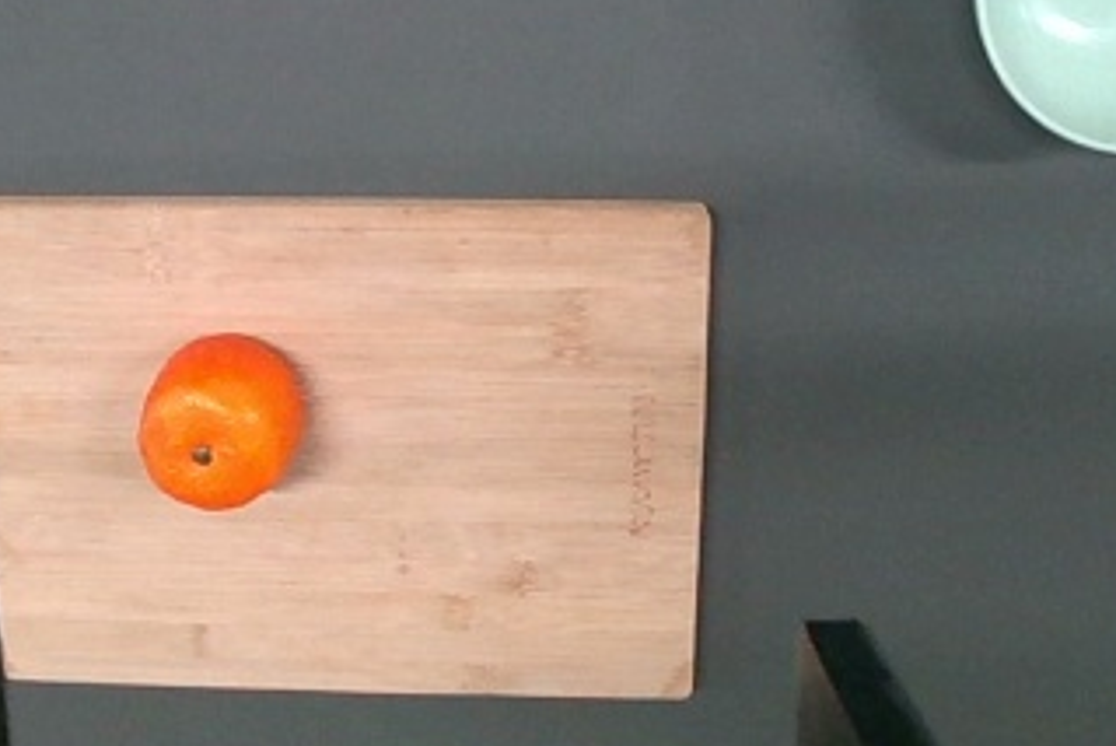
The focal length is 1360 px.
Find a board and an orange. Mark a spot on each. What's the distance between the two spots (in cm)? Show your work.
Board: at (414, 502), depth ≈ 61.8 cm
Orange: at (222, 418), depth ≈ 55.1 cm
Difference across the image ≈ 8.9 cm
Depth difference = 61.8 − 55.1 = 6.7 cm
Distance = √(difference across the image² + depth difference²) = √(8.9² + 6.7²) = 11.1 cm
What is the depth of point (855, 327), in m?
0.598
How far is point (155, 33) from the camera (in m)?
0.581
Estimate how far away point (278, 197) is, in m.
0.595
